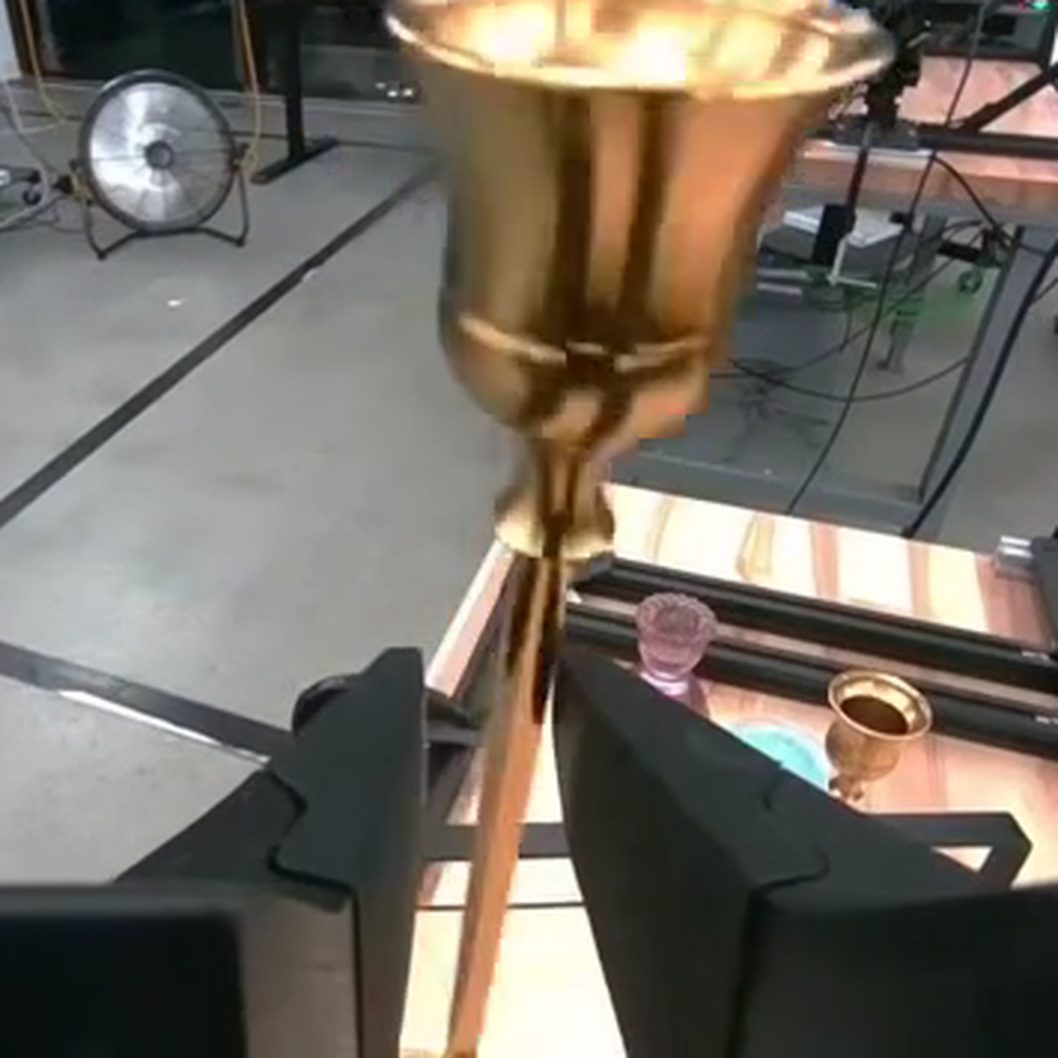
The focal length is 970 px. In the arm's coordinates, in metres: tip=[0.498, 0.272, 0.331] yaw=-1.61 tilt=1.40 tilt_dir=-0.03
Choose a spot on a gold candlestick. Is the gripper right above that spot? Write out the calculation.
Gold candlestick: at (627, 99)
Spot straight below the gripper: (495, 698)
Error right in the image ≈ 0.009 m
Error up in the image ≈ -0.012 m, after correcting for the viewing angle (in raw pixels, the point is above the landing spot)
Image right, in the arm's axes = (cos(yaw), sin(yaw)) = (cos(-1.61), sin(-1.61)) = (-0.039, -0.999)
Image up, in the arm's axes = (-sin(yaw), cos(yaw)) = (0.999, -0.039)
Move = error right * image right + error up * image up = 0.009 * (-0.039, -0.999) + (-0.012) * (0.999, -0.039) = (-0.012, -0.009) m
Target = tip + move = (0.498, 0.272) + (-0.012, -0.009) = (0.486, 0.263) m
Length of the move = sqrt((-0.012)^2 + (-0.009)^2) = 0.015 m
Lined up (within 0.02 m)? 0.015 < 0.02, so yes
